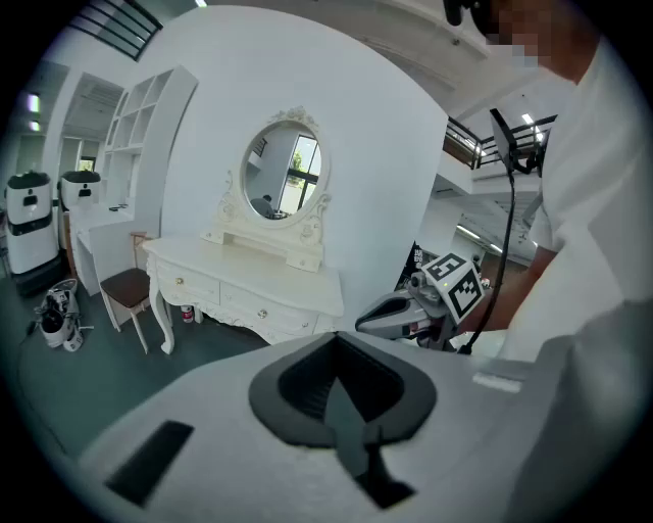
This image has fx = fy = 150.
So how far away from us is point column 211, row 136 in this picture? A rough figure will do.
73 cm.
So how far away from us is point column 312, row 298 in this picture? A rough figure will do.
62 cm.
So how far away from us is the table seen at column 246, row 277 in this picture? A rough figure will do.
60 cm.
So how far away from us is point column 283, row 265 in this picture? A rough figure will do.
84 cm.
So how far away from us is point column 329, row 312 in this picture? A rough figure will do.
57 cm.
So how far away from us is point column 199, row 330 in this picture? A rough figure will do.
105 cm.
